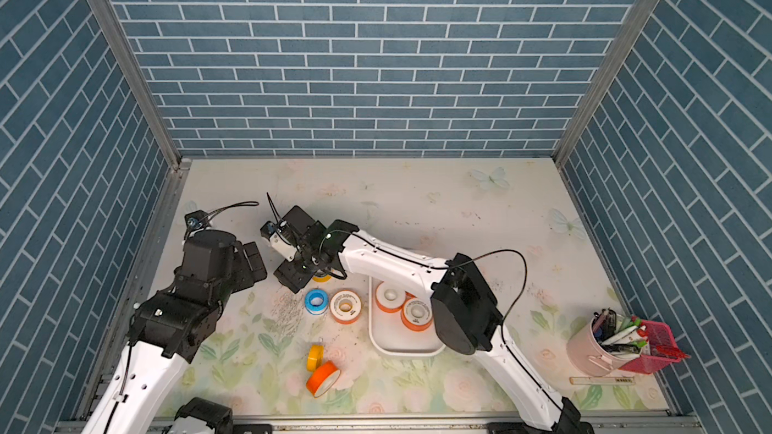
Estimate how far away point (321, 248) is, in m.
0.67
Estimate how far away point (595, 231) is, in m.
1.12
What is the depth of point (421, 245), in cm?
104.3
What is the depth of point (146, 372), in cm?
45.5
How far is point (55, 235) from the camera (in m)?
0.77
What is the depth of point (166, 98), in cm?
110.8
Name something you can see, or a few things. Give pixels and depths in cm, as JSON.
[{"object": "orange sealing tape", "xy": [345, 306], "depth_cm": 92.6}, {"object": "pink basket", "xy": [662, 347], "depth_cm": 80.0}, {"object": "orange tape roll on edge", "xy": [324, 377], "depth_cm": 77.0}, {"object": "small yellow tape roll", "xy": [314, 356], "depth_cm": 81.5}]
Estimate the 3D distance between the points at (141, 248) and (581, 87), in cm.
125.7
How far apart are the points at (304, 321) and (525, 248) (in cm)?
59.1
